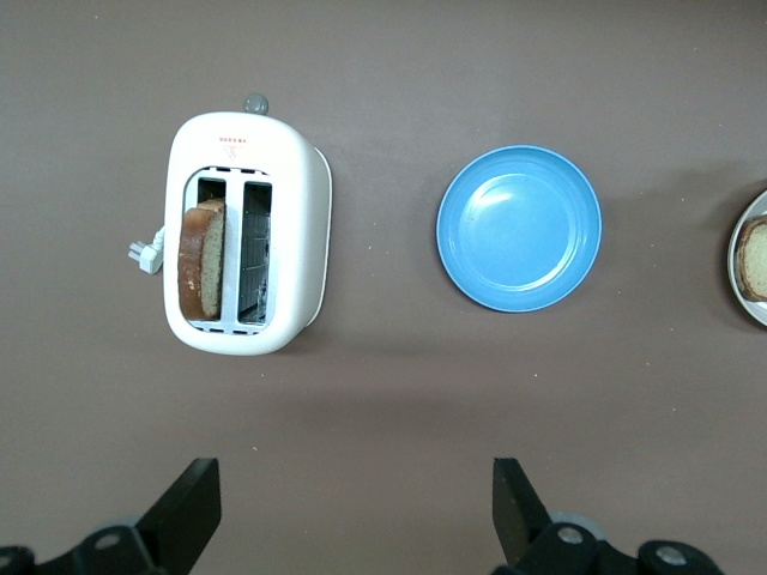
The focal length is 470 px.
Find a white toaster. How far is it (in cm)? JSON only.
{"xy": [243, 158], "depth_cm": 40.2}
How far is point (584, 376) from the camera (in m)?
0.600
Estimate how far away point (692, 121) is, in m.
0.562
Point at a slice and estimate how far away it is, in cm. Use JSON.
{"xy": [200, 246], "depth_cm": 37.4}
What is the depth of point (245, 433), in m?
0.606
